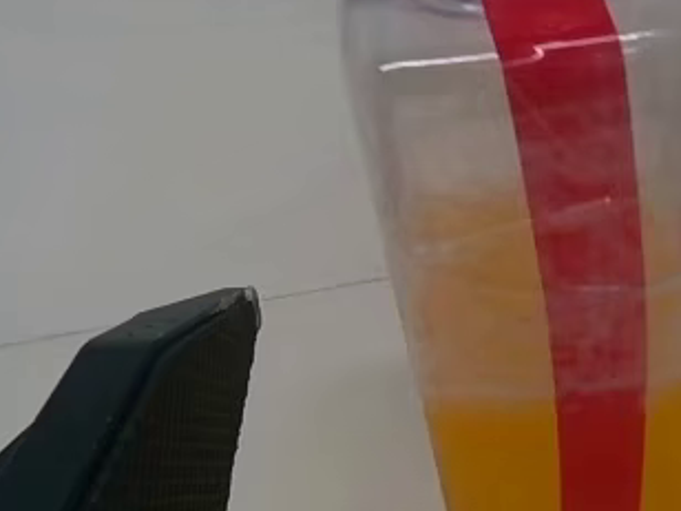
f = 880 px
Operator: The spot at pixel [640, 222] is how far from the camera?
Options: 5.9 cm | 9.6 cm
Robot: 9.6 cm
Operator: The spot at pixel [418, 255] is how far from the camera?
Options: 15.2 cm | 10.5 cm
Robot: 10.5 cm
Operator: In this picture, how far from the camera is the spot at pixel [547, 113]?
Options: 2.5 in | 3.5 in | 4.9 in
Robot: 3.5 in
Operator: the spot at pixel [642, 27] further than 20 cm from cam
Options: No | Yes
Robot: No
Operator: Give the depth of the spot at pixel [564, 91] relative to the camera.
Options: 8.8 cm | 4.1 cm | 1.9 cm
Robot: 8.8 cm
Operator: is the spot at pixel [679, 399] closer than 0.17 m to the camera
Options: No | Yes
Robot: Yes
